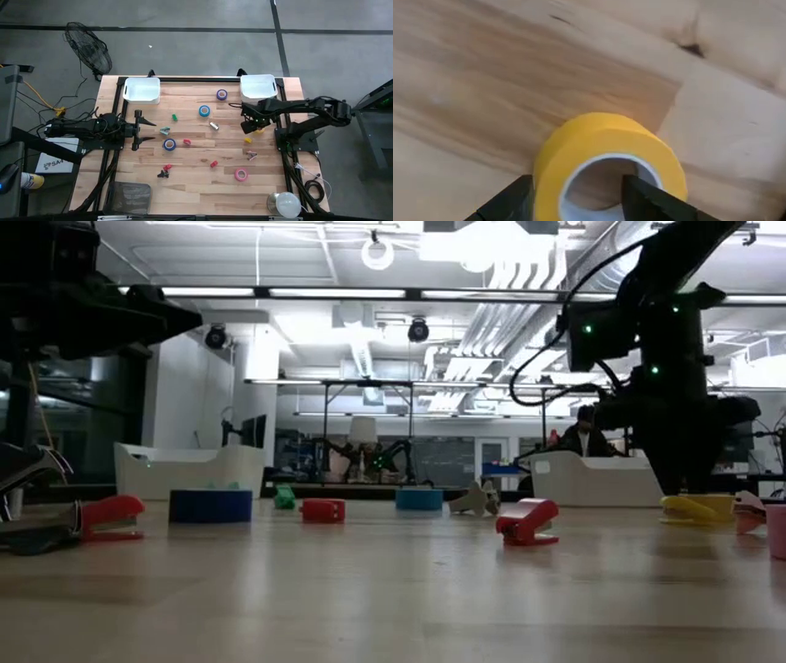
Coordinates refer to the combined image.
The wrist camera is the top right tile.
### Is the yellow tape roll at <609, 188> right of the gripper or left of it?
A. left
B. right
B

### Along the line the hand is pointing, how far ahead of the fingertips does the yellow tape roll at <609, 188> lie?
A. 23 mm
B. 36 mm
A

